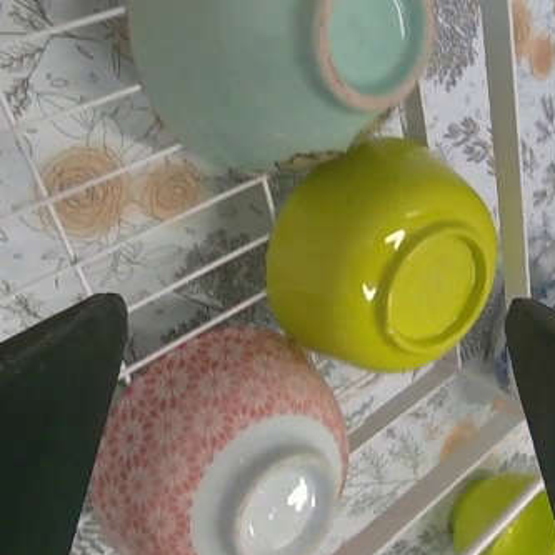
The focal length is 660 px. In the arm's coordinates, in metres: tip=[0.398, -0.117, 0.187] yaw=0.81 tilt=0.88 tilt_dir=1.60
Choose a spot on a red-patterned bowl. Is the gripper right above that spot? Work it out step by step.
Red-patterned bowl: pixel (224, 450)
Going straight down, the gripper lands at: (60, 187)
Offset right in the picture: about 0.019 m
Offset up in the picture: about -0.088 m
Picture right, in the arm's axes = (cos(yaw), sin(yaw)) = (cos(0.81), sin(0.81)) = (0.689, 0.724)
Picture up, in the arm's axes = (-sin(yaw), cos(yaw)) = (-0.724, 0.689)
Move = offset right * picture right + offset up * picture up = 0.019 * (0.689, 0.724) + (-0.088) * (-0.724, 0.689) = (0.077, -0.047) m
New position = tip + move = (0.398, -0.117) + (0.077, -0.047) = (0.475, -0.164) m
Distance to move = sqrt(0.077^2 + (-0.047)^2) = 0.090 m
Lined up (within 0.02 m)? 0.090 >= 0.02, so no
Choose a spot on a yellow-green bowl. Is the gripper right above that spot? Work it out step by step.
Yellow-green bowl: pixel (384, 242)
Going straight down, the gripper lands at: (60, 187)
Offset right in the picture: about 0.091 m
Offset up in the picture: about -0.019 m
Picture right, in the arm's axes = (cos(yaw), sin(yaw)) = (cos(0.81), sin(0.81)) = (0.689, 0.724)
Picture up, in the arm's axes = (-sin(yaw), cos(yaw)) = (-0.724, 0.689)
Move = offset right * picture right + offset up * picture up = 0.091 * (0.689, 0.724) + (-0.019) * (-0.724, 0.689) = (0.076, 0.053) m
New position = tip + move = (0.398, -0.117) + (0.076, 0.053) = (0.474, -0.064) m
Distance to move = sqrt(0.076^2 + 0.053^2) = 0.093 m
Lined up (within 0.02 m)? 0.093 >= 0.02, so no
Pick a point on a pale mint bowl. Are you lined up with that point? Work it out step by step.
Pale mint bowl: pixel (279, 9)
Going straight down, the gripper lands at: (60, 187)
Offset right in the picture: about 0.039 m
Offset up in the picture: about 0.068 m
Picture right, in the arm's axes = (cos(yaw), sin(yaw)) = (cos(0.81), sin(0.81)) = (0.689, 0.724)
Picture up, in the arm's axes = (-sin(yaw), cos(yaw)) = (-0.724, 0.689)
Move = offset right * picture right + offset up * picture up = 0.039 * (0.689, 0.724) + 0.068 * (-0.724, 0.689) = (-0.022, 0.075) m
New position = tip + move = (0.398, -0.117) + (-0.022, 0.075) = (0.376, -0.042) m
Distance to move = sqrt((-0.022)^2 + 0.075^2) = 0.078 m
Lined up (within 0.02 m)? 0.078 >= 0.02, so no
